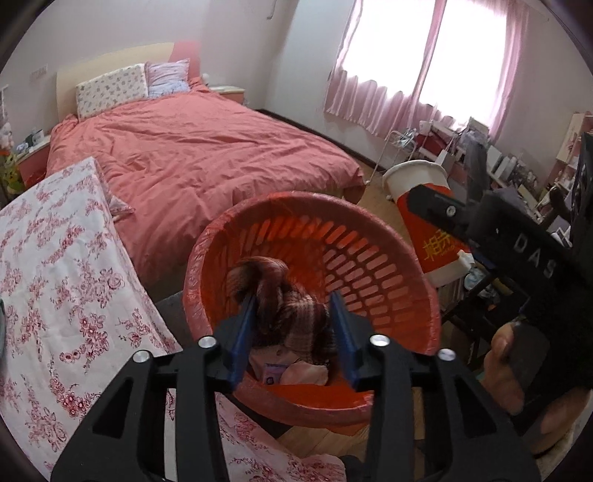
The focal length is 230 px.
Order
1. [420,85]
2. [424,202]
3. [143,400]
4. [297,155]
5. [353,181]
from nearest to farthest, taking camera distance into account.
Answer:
[143,400] < [424,202] < [297,155] < [353,181] < [420,85]

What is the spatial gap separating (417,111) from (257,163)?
5.650ft

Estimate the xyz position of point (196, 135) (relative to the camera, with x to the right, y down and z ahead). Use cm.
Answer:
(-48.9, -52.8, 96.7)

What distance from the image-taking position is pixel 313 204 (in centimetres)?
30.8

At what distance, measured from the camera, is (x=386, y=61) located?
1.550 m

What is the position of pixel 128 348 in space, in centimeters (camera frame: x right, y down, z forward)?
(-12.3, 7.8, 12.0)

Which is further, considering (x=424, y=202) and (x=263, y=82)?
(x=263, y=82)

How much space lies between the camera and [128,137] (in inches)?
34.63

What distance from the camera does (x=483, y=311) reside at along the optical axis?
64.5 centimetres

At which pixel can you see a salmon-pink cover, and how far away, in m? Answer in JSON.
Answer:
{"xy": [200, 155], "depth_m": 0.808}

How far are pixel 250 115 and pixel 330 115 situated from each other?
136.6 cm

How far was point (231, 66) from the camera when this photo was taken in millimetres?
2029

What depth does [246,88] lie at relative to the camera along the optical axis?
7.879ft

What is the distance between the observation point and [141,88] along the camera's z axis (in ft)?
4.188

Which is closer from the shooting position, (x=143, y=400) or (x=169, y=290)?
(x=143, y=400)

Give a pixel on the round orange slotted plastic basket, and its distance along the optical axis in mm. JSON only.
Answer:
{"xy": [375, 259], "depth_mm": 321}

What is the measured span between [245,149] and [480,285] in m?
1.054

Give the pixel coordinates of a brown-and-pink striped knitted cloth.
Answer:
(282, 297)

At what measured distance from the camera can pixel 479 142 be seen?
73.6 cm

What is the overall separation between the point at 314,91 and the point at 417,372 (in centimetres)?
284.2
